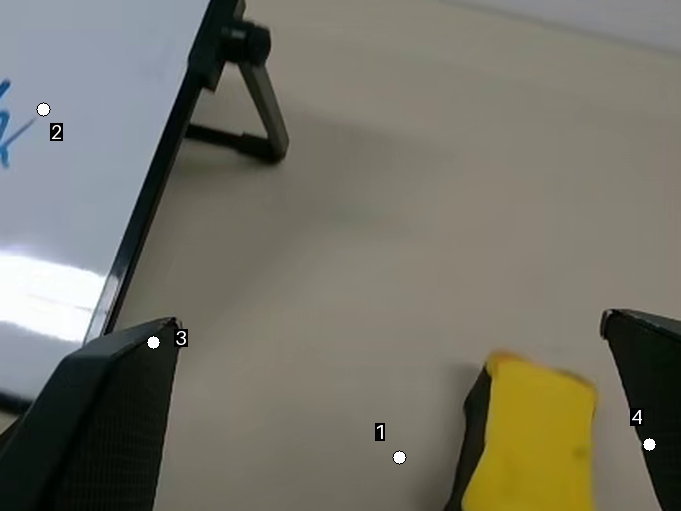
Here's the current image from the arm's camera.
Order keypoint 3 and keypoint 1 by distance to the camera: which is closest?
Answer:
Keypoint 3.
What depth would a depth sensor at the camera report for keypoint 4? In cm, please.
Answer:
About 9.0 cm.
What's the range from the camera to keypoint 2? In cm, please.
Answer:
About 20.6 cm.
